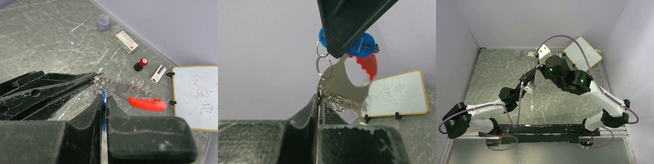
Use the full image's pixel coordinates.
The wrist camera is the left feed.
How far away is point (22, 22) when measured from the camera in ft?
1.910

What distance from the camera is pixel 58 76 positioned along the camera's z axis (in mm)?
206

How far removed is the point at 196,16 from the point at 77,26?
1.694 ft

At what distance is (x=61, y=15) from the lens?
2.119 ft

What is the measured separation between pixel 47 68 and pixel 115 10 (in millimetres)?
456

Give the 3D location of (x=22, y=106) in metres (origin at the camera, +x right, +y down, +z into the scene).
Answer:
(-0.092, 0.027, 0.138)

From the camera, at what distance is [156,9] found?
587mm

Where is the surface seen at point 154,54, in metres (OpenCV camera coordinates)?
(0.228, -0.140, 0.717)

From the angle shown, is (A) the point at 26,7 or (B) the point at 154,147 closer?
(B) the point at 154,147

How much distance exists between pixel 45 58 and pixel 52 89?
1.501 feet

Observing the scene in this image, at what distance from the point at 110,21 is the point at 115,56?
0.211 m

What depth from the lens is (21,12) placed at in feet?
1.954

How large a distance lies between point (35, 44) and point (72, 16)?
0.748 feet

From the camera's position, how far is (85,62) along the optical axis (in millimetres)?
597

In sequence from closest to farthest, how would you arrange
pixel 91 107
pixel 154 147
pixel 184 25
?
pixel 154 147 < pixel 91 107 < pixel 184 25

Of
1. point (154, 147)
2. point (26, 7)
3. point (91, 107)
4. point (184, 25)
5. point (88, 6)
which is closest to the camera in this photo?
point (154, 147)

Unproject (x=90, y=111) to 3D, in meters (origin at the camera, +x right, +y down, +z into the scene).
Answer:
(-0.015, 0.022, 0.098)

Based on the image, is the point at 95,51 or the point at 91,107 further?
the point at 95,51

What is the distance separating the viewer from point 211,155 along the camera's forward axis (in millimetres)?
620

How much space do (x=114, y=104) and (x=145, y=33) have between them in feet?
2.228

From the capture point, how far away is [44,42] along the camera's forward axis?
0.578 metres

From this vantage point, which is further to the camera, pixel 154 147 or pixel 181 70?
pixel 181 70

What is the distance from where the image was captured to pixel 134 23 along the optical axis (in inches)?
27.73
